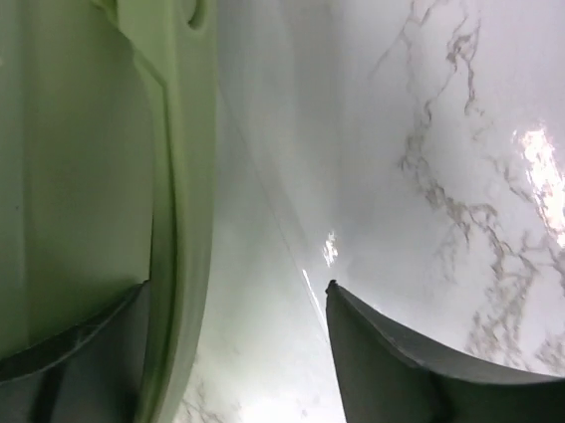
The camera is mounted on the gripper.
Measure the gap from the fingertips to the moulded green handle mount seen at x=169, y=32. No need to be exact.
Close to 9 centimeters.
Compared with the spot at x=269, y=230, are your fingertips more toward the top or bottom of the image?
The fingertips are closer to the bottom edge than the spot at x=269, y=230.
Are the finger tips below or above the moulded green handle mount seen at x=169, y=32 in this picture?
The finger tips appear below the moulded green handle mount seen at x=169, y=32 in the picture.
